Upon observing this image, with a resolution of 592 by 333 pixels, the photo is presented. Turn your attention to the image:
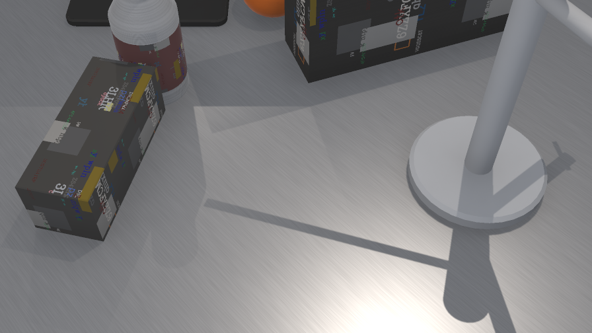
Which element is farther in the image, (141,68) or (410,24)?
(410,24)

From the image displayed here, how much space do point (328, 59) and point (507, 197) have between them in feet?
0.615

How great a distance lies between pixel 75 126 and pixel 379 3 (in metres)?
0.254

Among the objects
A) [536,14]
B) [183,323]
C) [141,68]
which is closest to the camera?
[536,14]

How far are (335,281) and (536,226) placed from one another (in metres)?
0.156

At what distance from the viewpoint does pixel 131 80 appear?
53.8 cm

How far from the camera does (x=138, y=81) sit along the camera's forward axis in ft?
1.765

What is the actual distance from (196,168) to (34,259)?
0.135m

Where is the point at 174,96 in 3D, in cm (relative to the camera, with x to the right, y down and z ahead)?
(-10.1, -5.8, 59.0)

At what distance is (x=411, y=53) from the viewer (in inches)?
24.67

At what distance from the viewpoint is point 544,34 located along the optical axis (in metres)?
0.648

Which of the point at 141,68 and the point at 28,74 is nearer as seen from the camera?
the point at 141,68

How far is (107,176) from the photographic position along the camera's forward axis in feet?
1.619

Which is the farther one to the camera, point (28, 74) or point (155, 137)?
point (28, 74)

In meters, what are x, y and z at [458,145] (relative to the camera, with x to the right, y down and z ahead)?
(0.126, -0.017, 0.548)

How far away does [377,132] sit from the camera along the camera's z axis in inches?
22.61

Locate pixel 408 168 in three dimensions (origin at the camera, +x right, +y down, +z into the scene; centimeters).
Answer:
(8.7, 0.1, 54.4)

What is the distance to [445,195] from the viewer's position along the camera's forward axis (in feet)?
1.700

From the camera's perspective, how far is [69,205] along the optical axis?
479 mm

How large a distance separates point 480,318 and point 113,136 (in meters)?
0.283

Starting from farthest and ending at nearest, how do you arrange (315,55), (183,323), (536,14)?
(315,55)
(183,323)
(536,14)

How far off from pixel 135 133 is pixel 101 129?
0.030 meters

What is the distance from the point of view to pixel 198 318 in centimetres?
47.2
